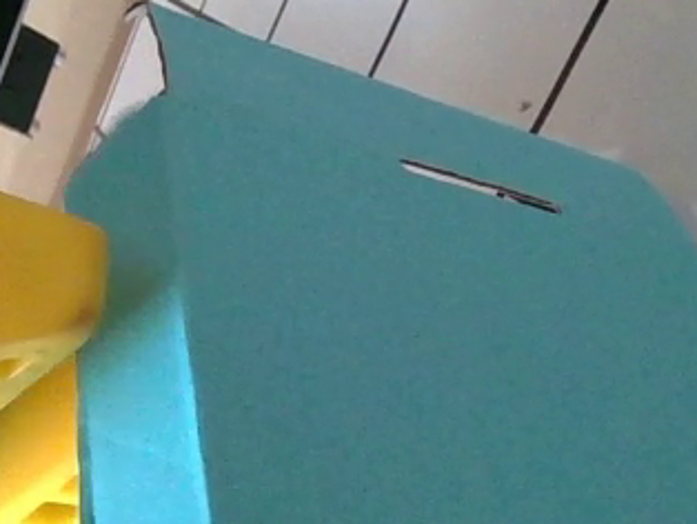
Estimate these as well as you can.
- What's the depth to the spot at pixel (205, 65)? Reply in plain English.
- From the viewpoint of this photo, the spot at pixel (205, 65) is 15.3cm away.
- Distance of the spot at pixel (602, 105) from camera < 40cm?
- yes
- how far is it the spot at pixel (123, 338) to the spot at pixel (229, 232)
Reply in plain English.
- The spot at pixel (123, 338) and the spot at pixel (229, 232) are 2.1cm apart.
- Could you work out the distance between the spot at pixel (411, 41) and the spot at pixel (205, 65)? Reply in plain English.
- The distance from the spot at pixel (411, 41) to the spot at pixel (205, 65) is 19.5cm.
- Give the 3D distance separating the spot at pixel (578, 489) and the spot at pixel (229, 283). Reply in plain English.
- The distance from the spot at pixel (578, 489) to the spot at pixel (229, 283) is 6.0cm.
